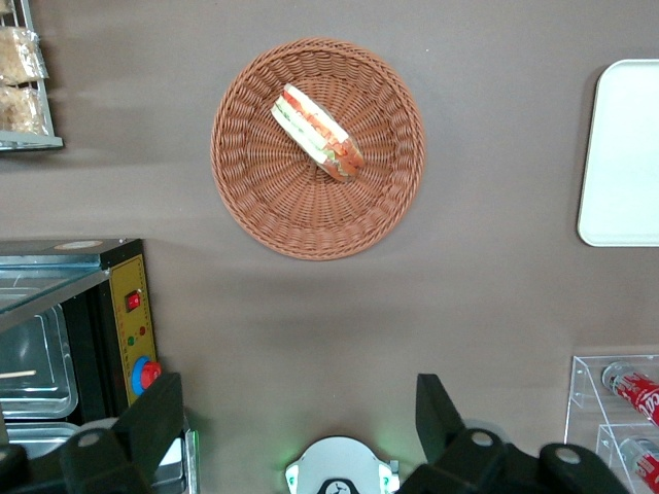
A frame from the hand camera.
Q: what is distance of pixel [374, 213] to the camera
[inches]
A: about 23.2 in
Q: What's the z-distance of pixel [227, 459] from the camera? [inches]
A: about 28.3 in
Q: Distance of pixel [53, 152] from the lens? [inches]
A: about 23.8 in
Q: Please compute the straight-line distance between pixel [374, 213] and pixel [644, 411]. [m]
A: about 0.484 m
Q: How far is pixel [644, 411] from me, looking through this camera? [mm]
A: about 575 mm
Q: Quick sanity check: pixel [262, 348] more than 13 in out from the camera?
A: yes
